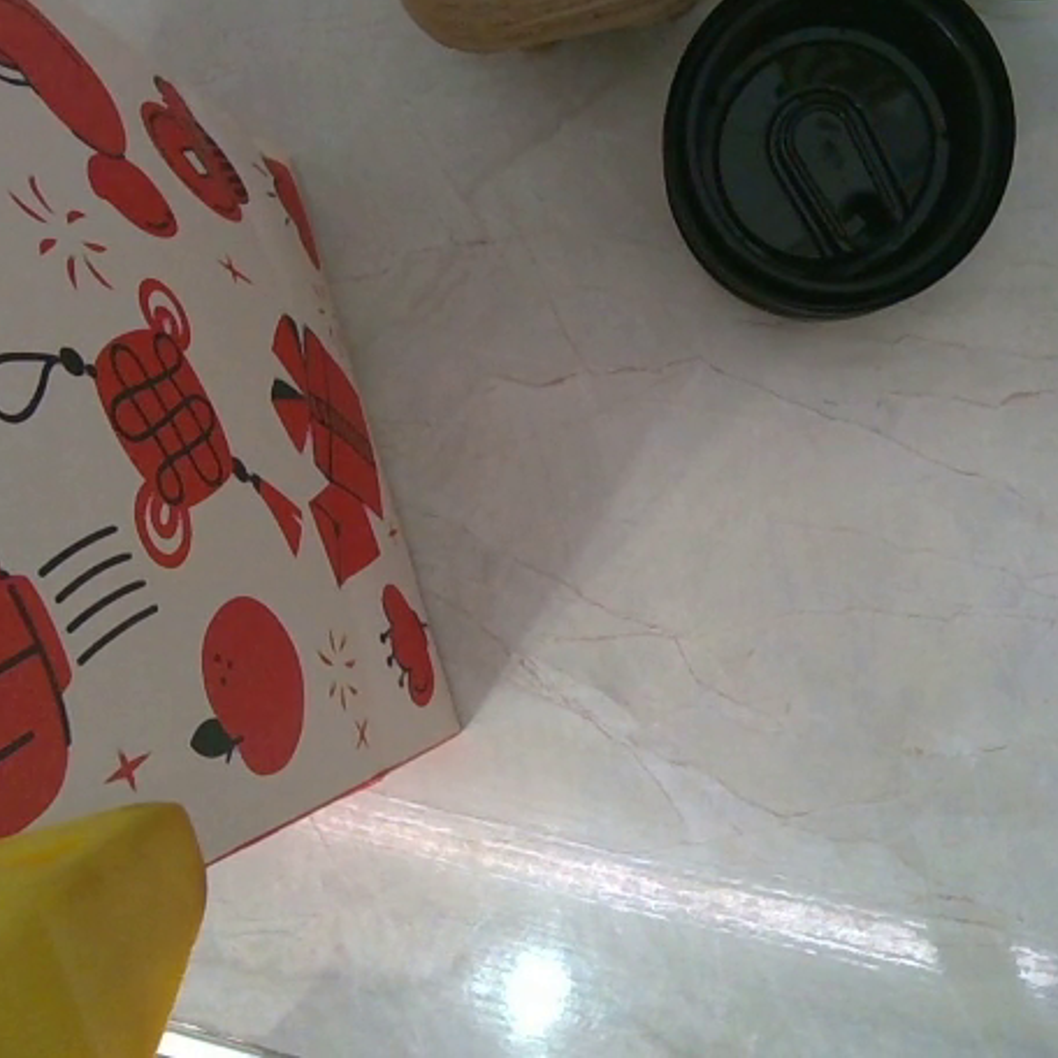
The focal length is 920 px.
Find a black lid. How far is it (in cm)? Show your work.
Location: (843, 112)
Edge pixels: (664, 134), (1012, 134)
Size in pixels = 1012 − 664 = 348 px
Physical size ≈ 9.1 cm
Depth = focal length × physical size ÷ size in pixels = 920 × 9.1 ÷ 348 = 24.1 cm
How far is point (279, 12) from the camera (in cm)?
32.2
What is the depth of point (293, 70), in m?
0.320
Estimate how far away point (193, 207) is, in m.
0.226
